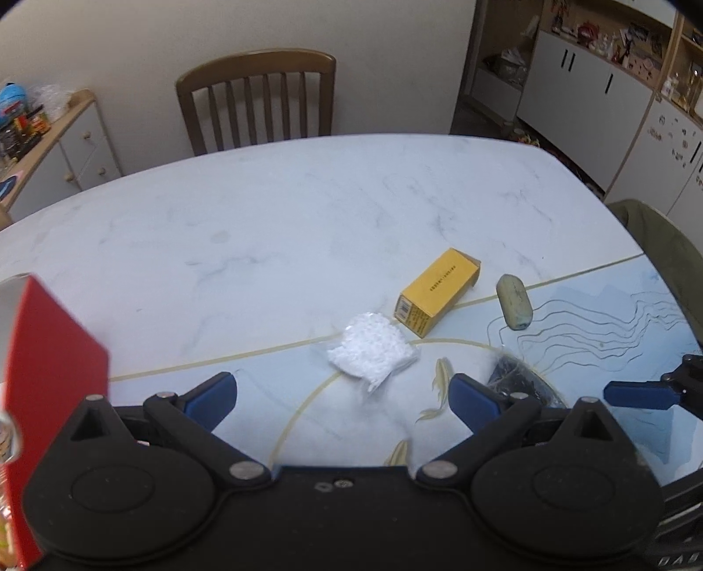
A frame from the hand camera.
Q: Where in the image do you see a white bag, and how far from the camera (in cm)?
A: x=373, y=352, 21.6 cm
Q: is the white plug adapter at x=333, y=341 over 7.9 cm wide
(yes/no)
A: can't see any white plug adapter
